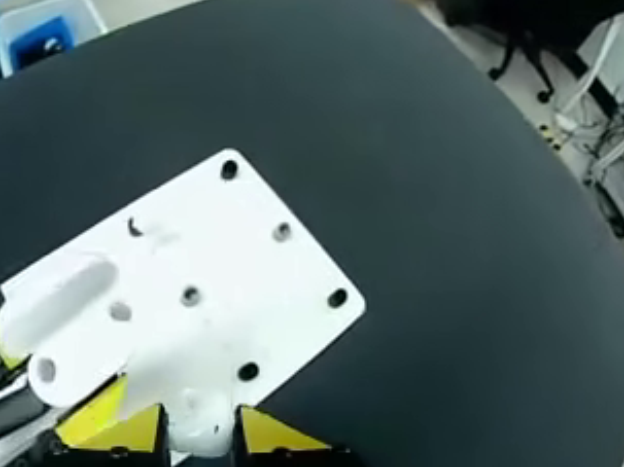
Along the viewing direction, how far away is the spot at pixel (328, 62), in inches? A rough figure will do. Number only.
17
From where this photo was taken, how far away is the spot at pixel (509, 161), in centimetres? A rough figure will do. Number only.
45
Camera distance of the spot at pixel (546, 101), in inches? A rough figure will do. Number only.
81
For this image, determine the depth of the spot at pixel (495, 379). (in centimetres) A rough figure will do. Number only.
33
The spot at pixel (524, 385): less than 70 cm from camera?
yes
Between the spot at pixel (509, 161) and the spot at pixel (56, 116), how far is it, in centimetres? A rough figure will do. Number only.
46
